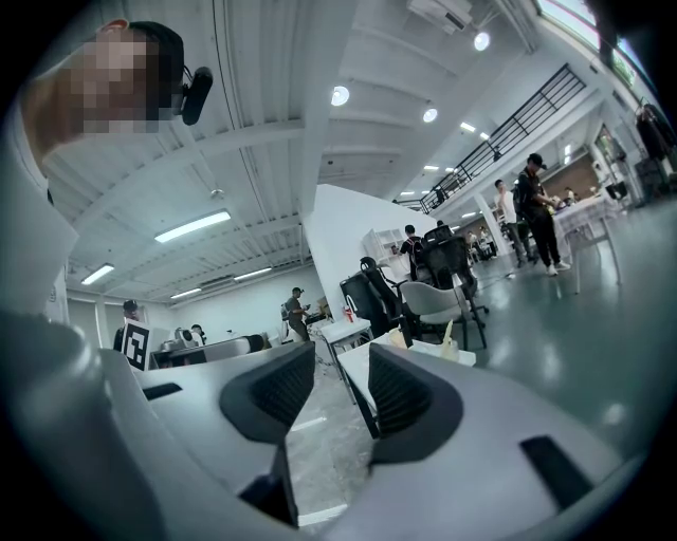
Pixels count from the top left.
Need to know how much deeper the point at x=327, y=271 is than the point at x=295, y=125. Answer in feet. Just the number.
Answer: 4.4
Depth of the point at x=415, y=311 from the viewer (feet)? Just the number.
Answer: 3.7
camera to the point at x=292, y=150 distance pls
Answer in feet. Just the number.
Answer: 5.2
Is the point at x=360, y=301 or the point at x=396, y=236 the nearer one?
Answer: point at x=360, y=301
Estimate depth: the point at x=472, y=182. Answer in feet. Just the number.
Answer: 12.5
